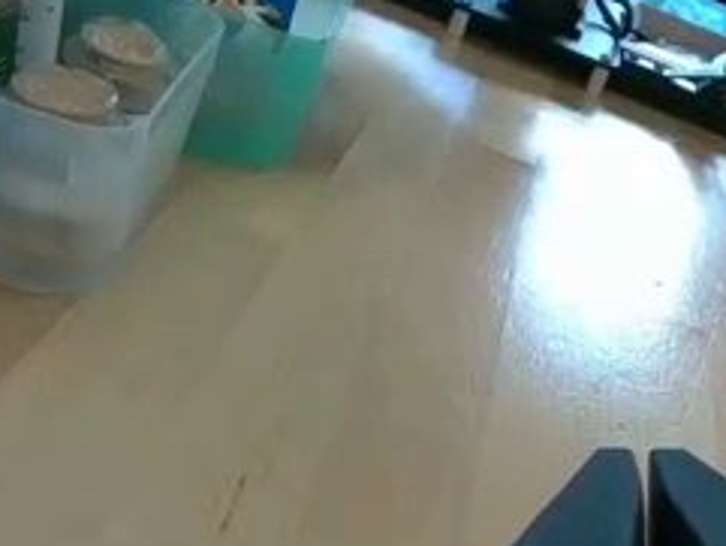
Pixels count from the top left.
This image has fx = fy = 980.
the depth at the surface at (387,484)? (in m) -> 0.303 m
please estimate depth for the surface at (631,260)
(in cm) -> 47.9 cm
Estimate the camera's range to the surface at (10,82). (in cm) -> 31.8 cm
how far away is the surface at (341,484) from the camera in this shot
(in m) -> 0.298 m
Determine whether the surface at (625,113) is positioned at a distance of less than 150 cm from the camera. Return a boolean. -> true
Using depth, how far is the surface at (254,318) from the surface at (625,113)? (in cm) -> 40.8 cm
